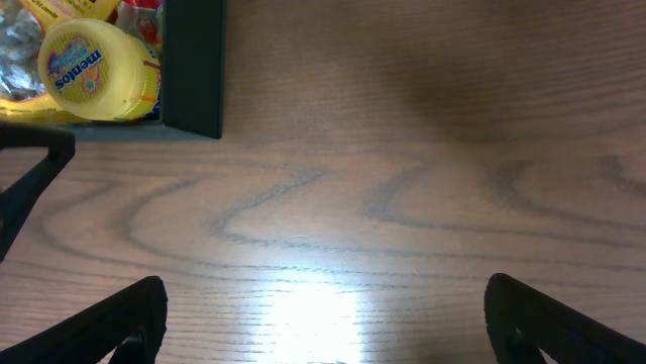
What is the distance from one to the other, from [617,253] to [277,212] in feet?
0.850

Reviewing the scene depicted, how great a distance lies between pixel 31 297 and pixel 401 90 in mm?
401

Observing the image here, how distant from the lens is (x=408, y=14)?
26.5cm

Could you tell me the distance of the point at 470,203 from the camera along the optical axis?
0.255 meters

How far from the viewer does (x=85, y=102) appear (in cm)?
18.1

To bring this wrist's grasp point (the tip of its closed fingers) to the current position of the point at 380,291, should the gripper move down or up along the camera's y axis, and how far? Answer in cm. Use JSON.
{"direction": "down", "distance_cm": 5.5}

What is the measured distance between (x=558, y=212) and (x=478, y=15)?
16.4 cm

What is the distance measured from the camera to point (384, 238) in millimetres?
265

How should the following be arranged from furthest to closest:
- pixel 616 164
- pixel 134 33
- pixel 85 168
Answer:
pixel 85 168, pixel 134 33, pixel 616 164

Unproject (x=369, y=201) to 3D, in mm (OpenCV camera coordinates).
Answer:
(41, 17, 267)

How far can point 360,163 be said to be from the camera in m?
0.269

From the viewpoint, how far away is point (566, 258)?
243 mm

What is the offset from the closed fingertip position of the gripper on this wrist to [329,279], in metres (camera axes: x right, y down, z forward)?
(0.008, 0.047, 0.177)

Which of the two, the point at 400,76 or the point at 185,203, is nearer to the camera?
the point at 400,76

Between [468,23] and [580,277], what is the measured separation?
0.692 ft

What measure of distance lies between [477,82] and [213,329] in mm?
303

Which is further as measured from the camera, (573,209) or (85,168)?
(85,168)

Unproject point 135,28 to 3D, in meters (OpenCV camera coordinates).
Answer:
(-0.151, -0.124, 0.266)

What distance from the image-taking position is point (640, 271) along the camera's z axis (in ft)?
0.772

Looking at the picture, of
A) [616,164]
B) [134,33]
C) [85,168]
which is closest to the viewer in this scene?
[616,164]

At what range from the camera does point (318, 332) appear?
273 millimetres

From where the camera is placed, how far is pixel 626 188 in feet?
0.779

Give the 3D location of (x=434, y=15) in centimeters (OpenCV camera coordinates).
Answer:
(9.2, -13.2, 26.2)

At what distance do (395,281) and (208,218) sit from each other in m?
0.169

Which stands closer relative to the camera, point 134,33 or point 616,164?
point 616,164

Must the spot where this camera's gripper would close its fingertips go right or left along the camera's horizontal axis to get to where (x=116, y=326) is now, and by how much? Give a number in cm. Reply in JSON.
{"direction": "left", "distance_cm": 4.7}

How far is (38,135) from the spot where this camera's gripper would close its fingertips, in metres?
0.151
